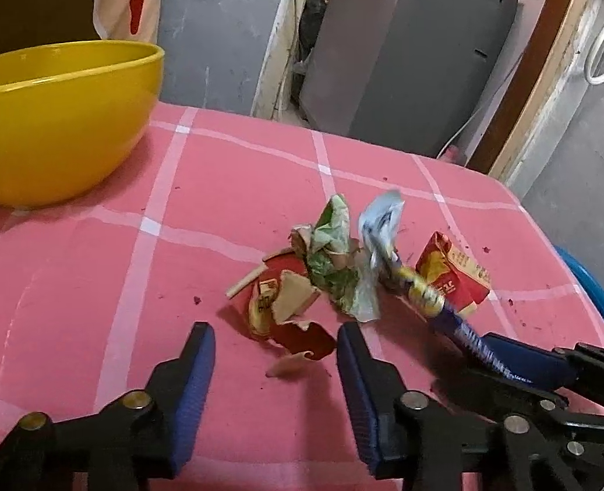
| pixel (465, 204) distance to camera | 0.297 m |
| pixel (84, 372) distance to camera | 0.098 m |
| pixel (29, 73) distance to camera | 0.164 m |
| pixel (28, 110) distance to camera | 0.094 m |
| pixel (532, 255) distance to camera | 0.261 m |
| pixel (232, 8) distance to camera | 0.505 m |
